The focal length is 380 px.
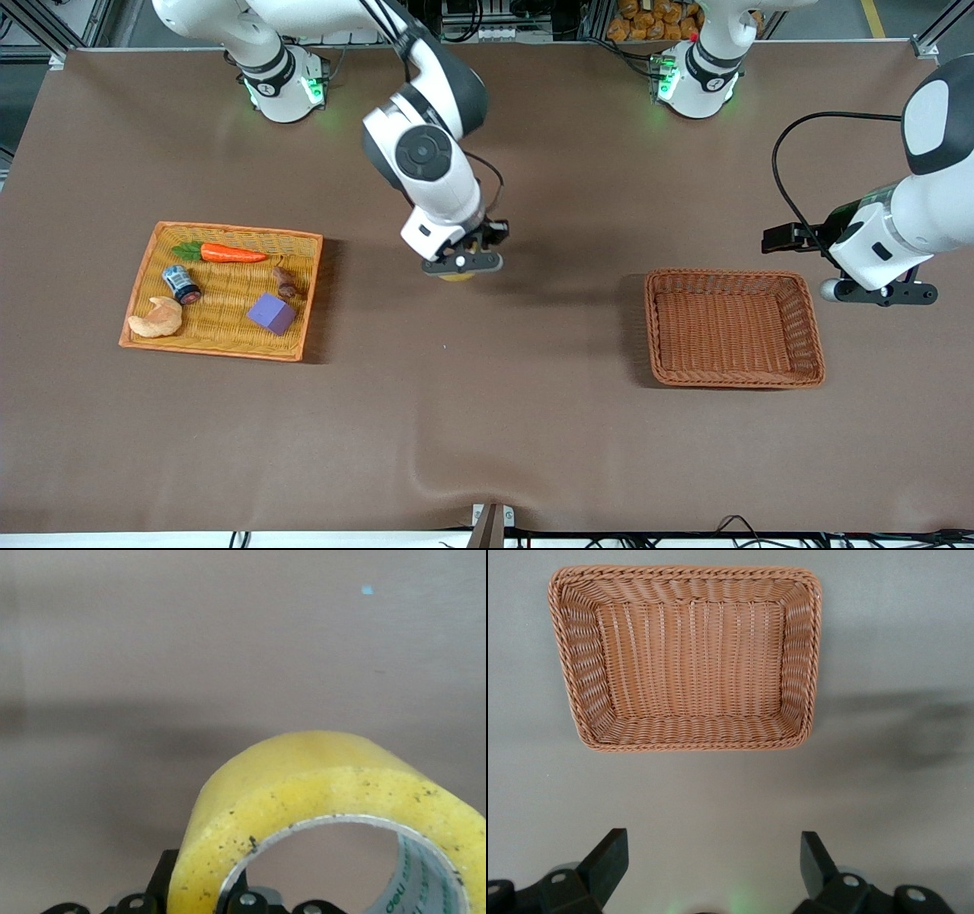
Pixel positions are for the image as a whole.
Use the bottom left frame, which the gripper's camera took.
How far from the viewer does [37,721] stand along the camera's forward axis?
0.35 m

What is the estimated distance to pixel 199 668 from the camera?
0.33 m

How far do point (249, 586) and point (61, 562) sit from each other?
0.17 m

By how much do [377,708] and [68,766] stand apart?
0.28 metres

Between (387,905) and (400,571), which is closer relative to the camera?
(387,905)

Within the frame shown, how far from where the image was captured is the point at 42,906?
38.5cm

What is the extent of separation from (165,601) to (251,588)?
0.07 metres

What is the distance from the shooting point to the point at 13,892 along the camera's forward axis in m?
0.39

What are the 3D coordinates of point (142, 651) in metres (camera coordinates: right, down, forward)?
(-0.088, -0.070, 0.329)

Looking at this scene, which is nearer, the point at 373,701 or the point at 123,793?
the point at 373,701

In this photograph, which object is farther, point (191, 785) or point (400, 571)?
point (191, 785)

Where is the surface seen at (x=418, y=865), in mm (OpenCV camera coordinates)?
(70, 53, 153)

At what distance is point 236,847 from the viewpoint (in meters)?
0.12

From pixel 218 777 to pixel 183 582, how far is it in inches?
8.90

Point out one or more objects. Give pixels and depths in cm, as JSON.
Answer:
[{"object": "tape", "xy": [344, 819], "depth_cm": 11.5}]

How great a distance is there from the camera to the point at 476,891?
12.1cm

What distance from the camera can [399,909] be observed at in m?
0.16

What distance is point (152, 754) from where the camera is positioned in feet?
1.13
